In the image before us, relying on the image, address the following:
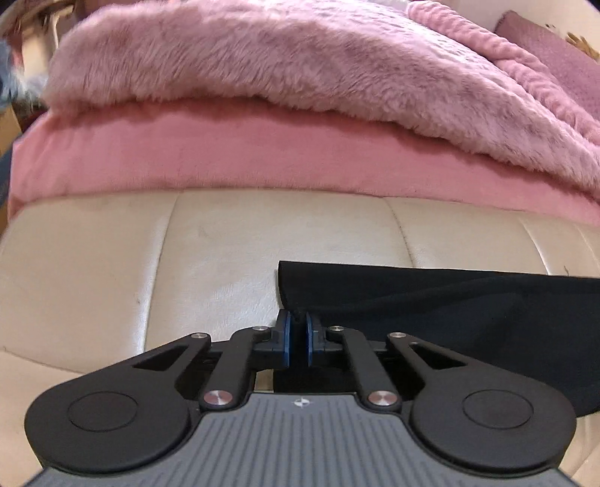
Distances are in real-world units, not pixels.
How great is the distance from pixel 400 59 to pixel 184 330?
1.096ft

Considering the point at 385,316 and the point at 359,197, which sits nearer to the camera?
the point at 385,316

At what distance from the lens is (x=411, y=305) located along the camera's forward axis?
0.571 feet

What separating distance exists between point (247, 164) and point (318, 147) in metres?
0.078

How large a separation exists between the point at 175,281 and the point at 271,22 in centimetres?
25.9

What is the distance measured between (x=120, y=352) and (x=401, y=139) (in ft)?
1.159

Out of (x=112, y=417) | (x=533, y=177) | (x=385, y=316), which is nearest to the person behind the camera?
(x=112, y=417)

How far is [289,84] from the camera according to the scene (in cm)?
24.4

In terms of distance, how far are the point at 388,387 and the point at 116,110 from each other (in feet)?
1.166

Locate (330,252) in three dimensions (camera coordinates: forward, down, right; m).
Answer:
(0.229, 0.002, 0.024)

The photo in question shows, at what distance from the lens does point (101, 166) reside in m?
0.247

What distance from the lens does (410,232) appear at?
250mm

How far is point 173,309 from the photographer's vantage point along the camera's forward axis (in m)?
0.187

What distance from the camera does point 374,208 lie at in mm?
265

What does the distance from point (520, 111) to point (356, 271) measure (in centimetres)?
36.3

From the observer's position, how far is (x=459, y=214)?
0.275m

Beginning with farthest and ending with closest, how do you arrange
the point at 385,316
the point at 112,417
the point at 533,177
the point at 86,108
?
1. the point at 533,177
2. the point at 86,108
3. the point at 385,316
4. the point at 112,417

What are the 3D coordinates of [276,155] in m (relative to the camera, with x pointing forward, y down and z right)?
(0.276, -0.098, -0.026)

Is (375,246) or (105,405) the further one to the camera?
(375,246)

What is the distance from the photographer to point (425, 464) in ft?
0.119

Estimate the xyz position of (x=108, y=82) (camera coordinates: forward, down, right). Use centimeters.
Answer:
(21.1, -18.7, -21.6)

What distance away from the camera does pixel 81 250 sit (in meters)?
0.208

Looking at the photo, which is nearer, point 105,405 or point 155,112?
point 105,405
